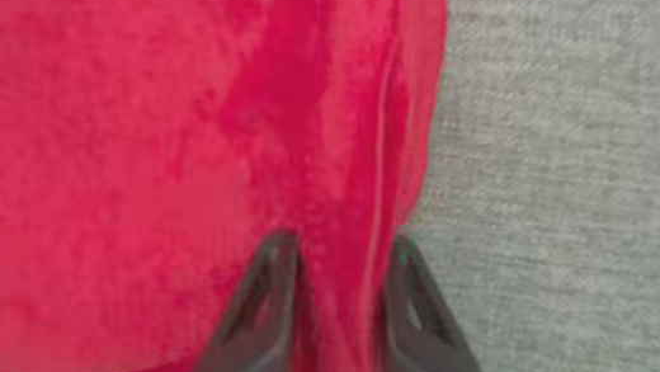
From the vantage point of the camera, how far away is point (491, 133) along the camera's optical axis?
0.340ft

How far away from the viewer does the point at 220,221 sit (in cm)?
10.6

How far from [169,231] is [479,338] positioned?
2.20 inches

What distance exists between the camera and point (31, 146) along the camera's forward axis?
4.46 inches

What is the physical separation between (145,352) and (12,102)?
5.2 centimetres

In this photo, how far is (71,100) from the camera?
111mm

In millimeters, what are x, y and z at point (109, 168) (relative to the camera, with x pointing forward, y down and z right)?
(110, -3, -39)

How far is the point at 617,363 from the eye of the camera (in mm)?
102

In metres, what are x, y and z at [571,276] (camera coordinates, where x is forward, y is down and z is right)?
(0.103, 0.015, 0.039)

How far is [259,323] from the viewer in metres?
0.08

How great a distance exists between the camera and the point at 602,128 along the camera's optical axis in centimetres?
10.1

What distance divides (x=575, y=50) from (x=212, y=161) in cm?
6.2

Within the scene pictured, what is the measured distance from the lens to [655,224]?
100 mm

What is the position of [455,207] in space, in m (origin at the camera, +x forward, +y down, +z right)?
(0.105, 0.004, 0.021)

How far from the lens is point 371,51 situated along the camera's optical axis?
9.4 centimetres

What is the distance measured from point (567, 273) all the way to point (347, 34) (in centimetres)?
5.2

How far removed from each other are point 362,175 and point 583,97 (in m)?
0.04

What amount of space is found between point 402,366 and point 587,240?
44 mm
